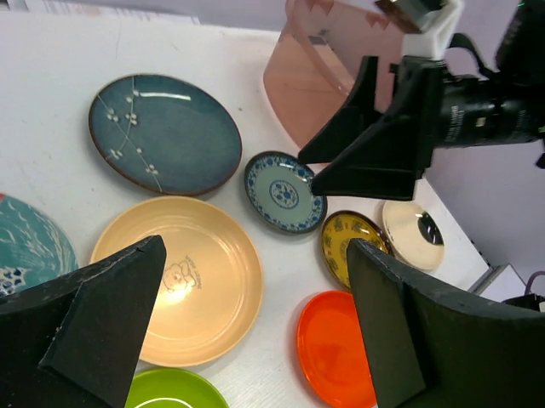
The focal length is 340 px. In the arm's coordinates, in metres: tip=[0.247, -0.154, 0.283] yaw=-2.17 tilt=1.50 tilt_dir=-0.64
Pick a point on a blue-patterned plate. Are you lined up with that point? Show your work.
Blue-patterned plate: at (277, 180)
Where the gripper would land if it went straight down: (145, 352)
Gap right in the picture ≈ 0.152 m
Gap up in the picture ≈ 0.274 m
Picture right, in the arm's axes = (cos(yaw), sin(yaw)) = (cos(-2.17), sin(-2.17)) = (-0.564, -0.826)
Picture up, in the arm's axes = (-sin(yaw), cos(yaw)) = (0.826, -0.564)
Move = gap right × picture right + gap up × picture up = 0.152 × (-0.564, -0.826) + 0.274 × (0.826, -0.564) = (0.141, -0.280) m
Goal = tip + move = (0.247, -0.154) + (0.141, -0.280) = (0.388, -0.434) m
Distance to move = √(0.141² + (-0.280)²) = 0.313 m
Lined up (within 0.02 m)? 0.313 ≥ 0.02, so no
